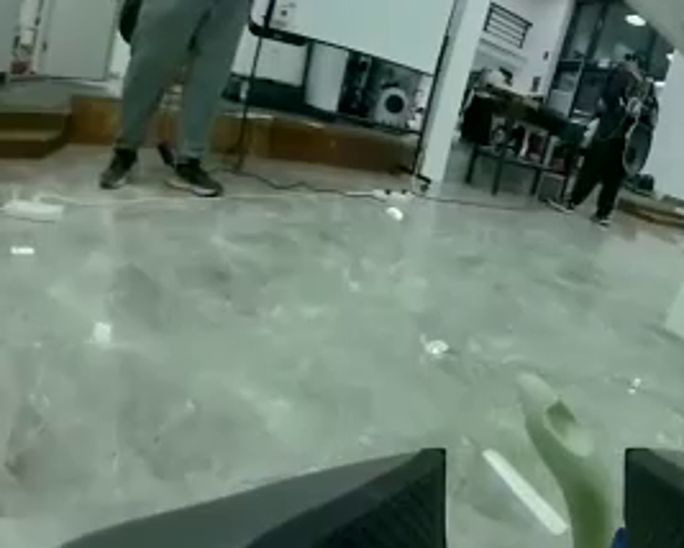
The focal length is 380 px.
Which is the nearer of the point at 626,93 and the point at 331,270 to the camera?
the point at 331,270

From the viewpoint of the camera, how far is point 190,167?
6.281ft

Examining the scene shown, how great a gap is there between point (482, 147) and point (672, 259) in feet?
6.904

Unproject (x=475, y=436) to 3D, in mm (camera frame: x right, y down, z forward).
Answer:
(211, 290, 625)

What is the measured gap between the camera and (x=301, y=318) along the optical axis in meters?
0.968

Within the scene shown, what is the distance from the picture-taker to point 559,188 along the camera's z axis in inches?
143.24

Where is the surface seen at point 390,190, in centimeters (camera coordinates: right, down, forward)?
(26.5, -49.0, 230.7)

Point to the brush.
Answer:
(587, 541)

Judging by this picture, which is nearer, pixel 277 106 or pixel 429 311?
pixel 429 311

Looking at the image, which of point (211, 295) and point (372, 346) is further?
point (211, 295)

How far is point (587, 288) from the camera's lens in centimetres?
133.8

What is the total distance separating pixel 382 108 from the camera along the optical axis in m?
3.563

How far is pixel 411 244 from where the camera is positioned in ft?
5.175

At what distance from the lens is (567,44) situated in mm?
6498

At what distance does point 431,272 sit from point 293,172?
1536 millimetres

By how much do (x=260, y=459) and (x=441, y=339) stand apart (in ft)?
1.672

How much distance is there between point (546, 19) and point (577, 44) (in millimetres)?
1107

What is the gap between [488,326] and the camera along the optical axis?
0.990 metres
